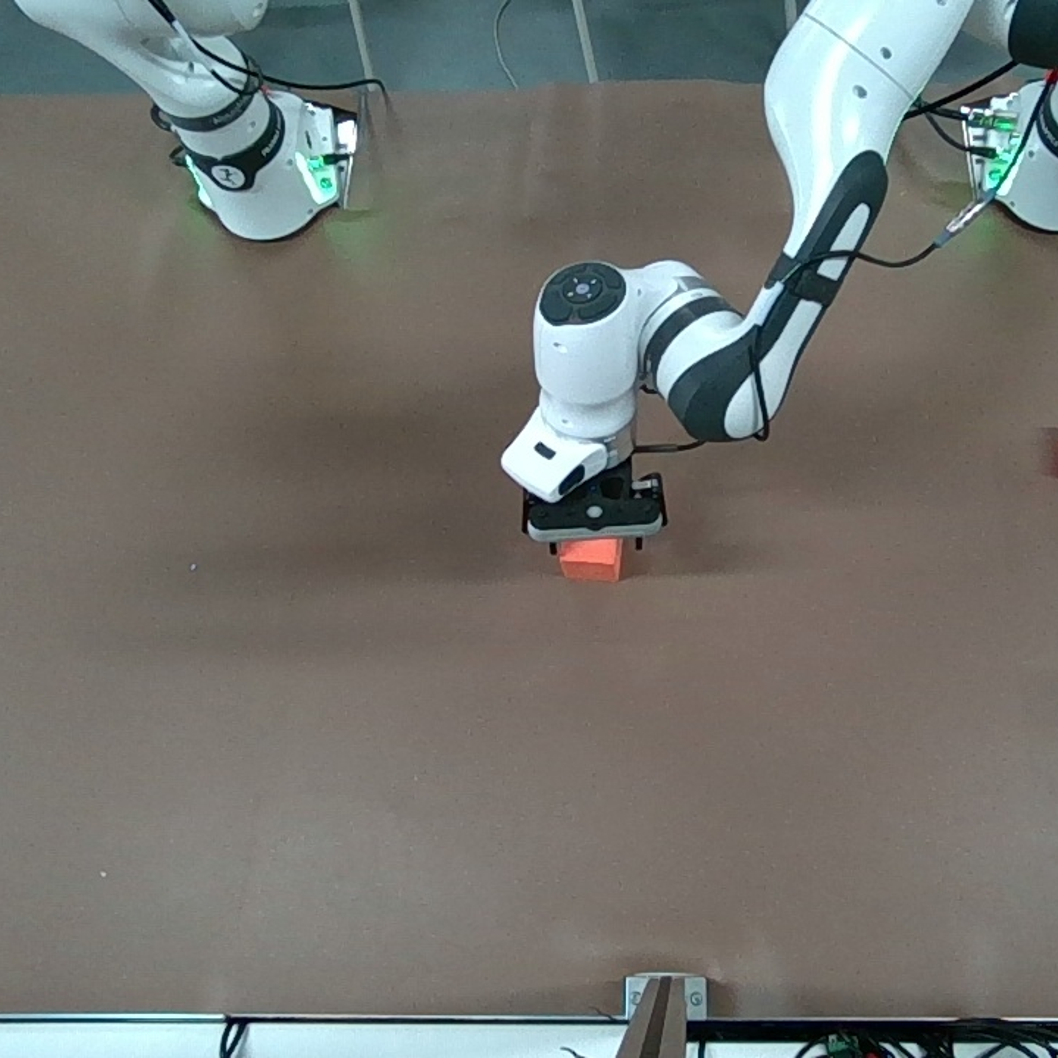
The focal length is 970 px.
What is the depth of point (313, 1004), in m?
0.966
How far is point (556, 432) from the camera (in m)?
0.855
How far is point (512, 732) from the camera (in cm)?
105.8
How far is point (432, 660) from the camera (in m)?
1.091
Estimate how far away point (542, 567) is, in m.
1.124
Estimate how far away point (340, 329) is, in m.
1.242
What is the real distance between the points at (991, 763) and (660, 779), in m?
0.354
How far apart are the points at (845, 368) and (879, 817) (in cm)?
53.9
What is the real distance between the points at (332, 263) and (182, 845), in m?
0.734
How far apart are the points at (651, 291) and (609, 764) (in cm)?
51.6
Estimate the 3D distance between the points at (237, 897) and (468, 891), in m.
0.239
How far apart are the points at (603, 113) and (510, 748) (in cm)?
87.0
